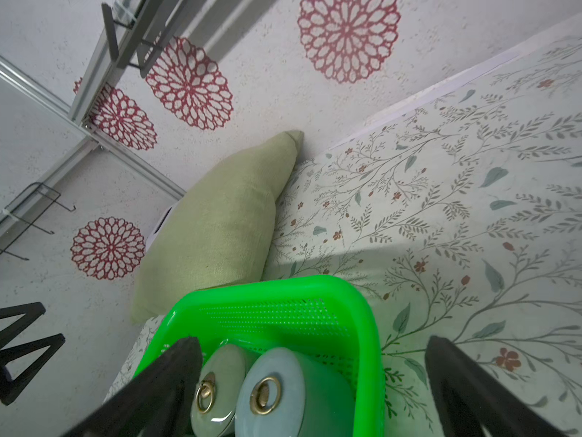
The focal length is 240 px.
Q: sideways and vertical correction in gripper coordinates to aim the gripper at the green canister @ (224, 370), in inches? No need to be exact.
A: left by 4 in, down by 6 in
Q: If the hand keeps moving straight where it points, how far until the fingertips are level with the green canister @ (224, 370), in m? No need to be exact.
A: 0.10 m
